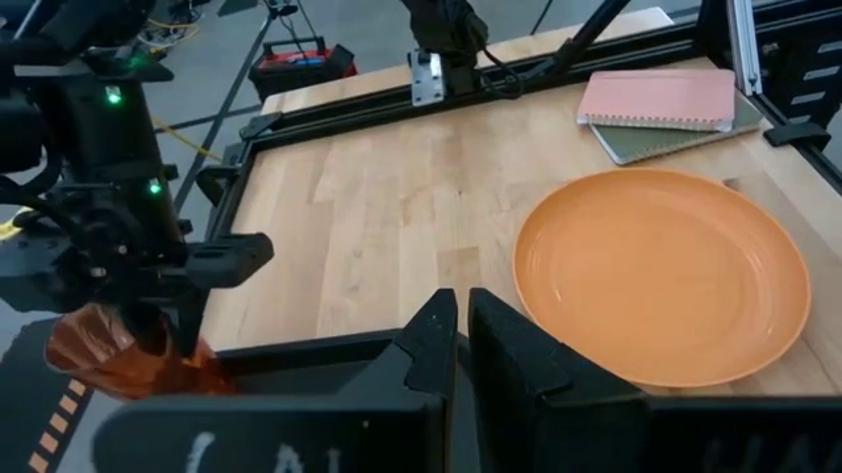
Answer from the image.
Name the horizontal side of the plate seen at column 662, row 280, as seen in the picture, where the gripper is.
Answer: Left
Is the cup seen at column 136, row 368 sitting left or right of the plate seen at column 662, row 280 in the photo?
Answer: Left
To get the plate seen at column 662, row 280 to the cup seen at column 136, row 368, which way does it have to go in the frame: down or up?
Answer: Down
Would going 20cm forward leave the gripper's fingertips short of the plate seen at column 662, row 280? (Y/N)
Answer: Y
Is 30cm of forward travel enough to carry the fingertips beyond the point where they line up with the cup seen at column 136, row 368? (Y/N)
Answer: Y
